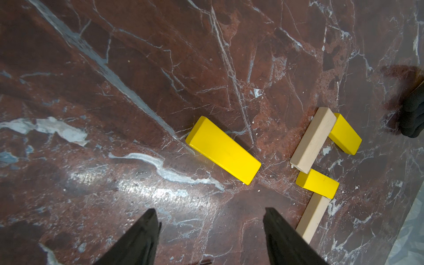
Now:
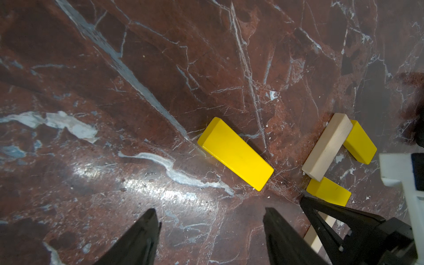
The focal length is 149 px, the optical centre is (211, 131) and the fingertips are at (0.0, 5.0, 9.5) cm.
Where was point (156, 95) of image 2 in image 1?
[143, 97]
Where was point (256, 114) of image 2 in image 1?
[241, 112]
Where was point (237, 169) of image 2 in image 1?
[226, 165]
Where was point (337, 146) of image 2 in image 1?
[322, 139]
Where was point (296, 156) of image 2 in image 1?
[283, 150]
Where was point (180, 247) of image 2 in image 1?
[174, 243]
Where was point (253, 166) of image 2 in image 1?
[241, 161]
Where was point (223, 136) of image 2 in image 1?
[210, 134]
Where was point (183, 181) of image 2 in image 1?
[174, 178]
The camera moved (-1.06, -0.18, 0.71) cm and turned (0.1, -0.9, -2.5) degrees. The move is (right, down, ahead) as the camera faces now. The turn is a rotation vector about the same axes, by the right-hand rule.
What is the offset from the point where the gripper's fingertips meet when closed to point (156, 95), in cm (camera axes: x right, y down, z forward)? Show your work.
In image 1: (143, 97)
Lens distortion: small
With the camera's turn undone = (143, 97) rotated by (-0.1, 0.9, 2.5) degrees = (147, 95)
Disparity in x = 147 - 156 = -9 px, too small to triangulate
Depth ≈ 12.5 cm
Right of the camera = (x - centre x) · depth / focal length = (156 - 211) · 12.5 / 149 = -4.6 cm
Down from the camera = (y - centre y) · depth / focal length = (95 - 131) · 12.5 / 149 = -3.0 cm
Offset = (right, down, depth) - fingertips = (-4.6, -3.0, 12.5) - (0.0, 5.0, 9.5) = (-4.6, -8.0, 3.0) cm
Between the fingers? no
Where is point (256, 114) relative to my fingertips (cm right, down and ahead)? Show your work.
In image 1: (241, 112)
Lens distortion: small, but non-square pixels can throw off triangulation
Depth ≈ 16.4 cm
Right of the camera = (x - centre x) · depth / focal length = (256 - 211) · 16.4 / 149 = 5.0 cm
Down from the camera = (y - centre y) · depth / focal length = (114 - 131) · 16.4 / 149 = -1.9 cm
Offset = (right, down, depth) - fingertips = (5.0, -1.9, 16.4) - (0.0, 5.0, 9.5) = (5.0, -6.9, 6.9) cm
Between the fingers? no
